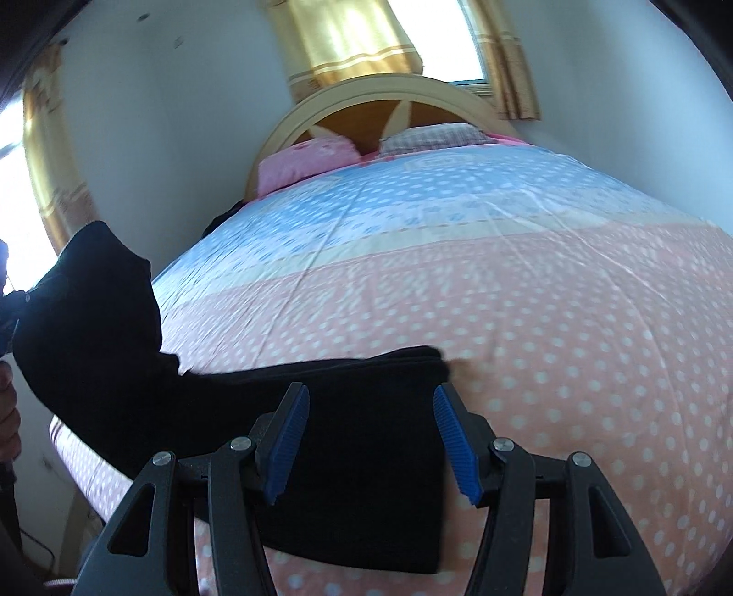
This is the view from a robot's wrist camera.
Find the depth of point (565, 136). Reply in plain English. About 1.33 metres from the camera.
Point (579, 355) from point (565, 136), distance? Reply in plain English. About 2.02 metres apart.
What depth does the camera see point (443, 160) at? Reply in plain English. Roughly 0.94 metres from the viewpoint.
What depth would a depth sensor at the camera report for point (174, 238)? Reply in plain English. Point (174, 238) sits about 1.68 metres away.
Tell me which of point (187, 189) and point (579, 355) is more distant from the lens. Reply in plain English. Point (187, 189).
